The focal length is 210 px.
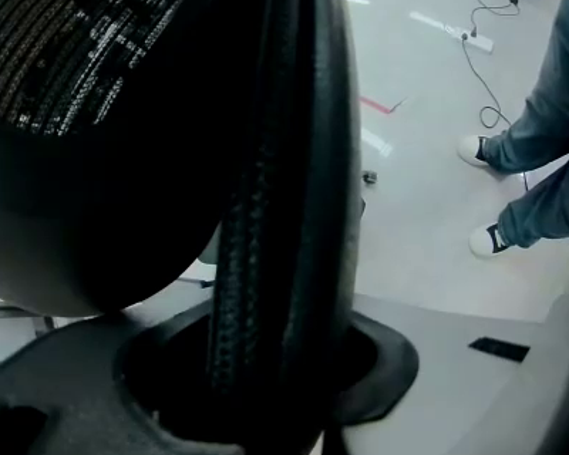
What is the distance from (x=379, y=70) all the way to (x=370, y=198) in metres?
0.706

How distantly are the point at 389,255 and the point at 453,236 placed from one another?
29.1 cm

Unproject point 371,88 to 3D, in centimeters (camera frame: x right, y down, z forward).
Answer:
(47.9, -70.2, 93.9)

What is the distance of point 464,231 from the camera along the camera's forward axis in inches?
31.76

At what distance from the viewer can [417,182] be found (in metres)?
0.882

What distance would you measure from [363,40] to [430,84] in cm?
48.4

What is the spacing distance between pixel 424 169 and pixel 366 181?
0.273m

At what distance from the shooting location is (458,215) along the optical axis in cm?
81.5

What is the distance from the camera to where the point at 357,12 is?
92.7 centimetres

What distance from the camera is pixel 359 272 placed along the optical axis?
0.981m

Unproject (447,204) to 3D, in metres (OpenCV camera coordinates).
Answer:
(0.713, -0.071, 0.834)

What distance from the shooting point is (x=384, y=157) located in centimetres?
93.2

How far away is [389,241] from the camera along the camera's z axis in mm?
932

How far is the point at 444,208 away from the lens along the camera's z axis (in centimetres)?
83.9

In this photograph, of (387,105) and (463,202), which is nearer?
(463,202)

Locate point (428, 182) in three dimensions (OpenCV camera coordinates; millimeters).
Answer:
(648, -173, 862)

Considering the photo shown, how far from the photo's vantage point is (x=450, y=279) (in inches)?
32.69

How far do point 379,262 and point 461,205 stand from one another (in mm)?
441

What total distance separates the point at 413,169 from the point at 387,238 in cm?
32.9

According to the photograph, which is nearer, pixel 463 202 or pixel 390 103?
pixel 463 202
